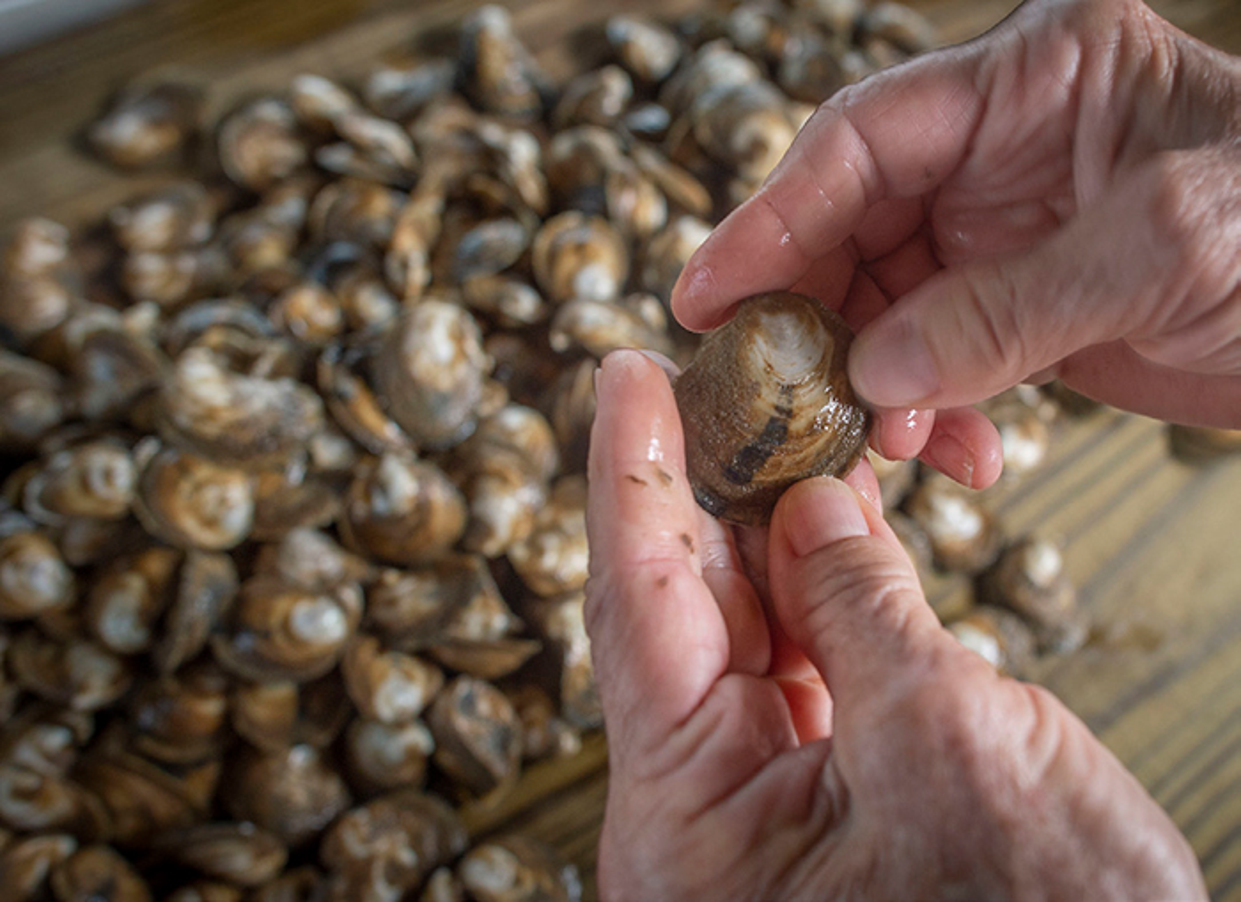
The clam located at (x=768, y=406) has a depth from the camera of 0.18 m.
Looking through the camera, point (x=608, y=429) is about 0.17 m away.
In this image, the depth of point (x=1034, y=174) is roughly 0.20 m.
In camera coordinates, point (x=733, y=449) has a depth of 0.19 m.
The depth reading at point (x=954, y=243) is 0.21 m.
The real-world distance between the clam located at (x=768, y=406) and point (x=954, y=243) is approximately 0.06 m.
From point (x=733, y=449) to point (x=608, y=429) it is 0.03 m.
